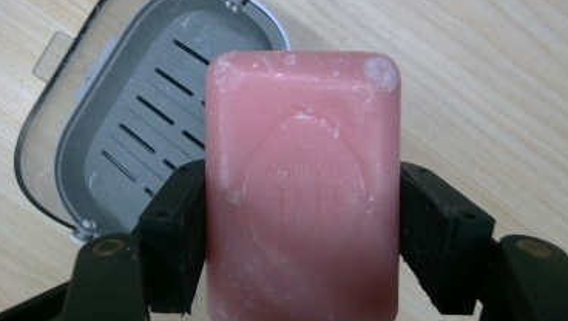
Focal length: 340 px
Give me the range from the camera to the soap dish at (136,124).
About 16.2 centimeters from the camera.
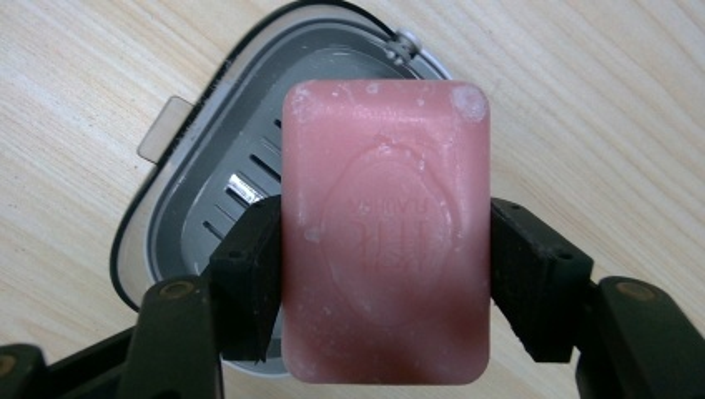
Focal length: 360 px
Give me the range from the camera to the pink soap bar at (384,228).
About 8.4 centimeters from the camera.
